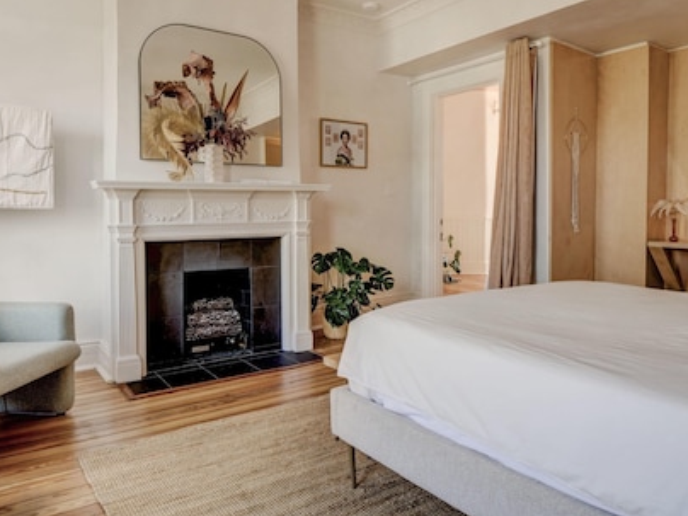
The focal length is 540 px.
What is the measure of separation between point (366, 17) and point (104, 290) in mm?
3446

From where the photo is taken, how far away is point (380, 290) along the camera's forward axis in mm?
4983

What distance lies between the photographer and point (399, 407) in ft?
6.84

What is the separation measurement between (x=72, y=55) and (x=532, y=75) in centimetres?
353

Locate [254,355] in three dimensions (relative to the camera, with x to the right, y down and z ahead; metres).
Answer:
(-0.72, 0.77, 4.40)

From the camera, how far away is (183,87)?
3.94m

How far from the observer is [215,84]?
409 centimetres

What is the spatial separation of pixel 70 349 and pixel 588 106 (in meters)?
4.42

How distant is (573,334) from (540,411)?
494 mm

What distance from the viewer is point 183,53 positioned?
392 cm

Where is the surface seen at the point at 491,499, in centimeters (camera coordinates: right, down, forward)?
(45, 74, 171)

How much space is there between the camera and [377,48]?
5.31 meters

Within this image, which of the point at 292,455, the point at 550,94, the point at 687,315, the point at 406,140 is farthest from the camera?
the point at 406,140

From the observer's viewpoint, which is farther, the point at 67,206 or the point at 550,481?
the point at 67,206

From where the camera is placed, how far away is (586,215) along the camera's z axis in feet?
15.6

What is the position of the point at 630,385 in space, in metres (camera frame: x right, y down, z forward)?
(0.72, 0.32, 1.39)

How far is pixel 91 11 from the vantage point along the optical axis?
3.87 m

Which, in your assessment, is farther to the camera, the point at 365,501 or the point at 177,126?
the point at 177,126

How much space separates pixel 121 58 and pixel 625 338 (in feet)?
11.5

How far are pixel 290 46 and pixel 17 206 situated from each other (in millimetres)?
2380

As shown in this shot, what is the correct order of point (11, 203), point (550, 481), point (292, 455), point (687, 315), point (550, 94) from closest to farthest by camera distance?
point (550, 481)
point (687, 315)
point (292, 455)
point (11, 203)
point (550, 94)

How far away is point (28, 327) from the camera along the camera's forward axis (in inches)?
124

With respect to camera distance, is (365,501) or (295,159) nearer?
(365,501)
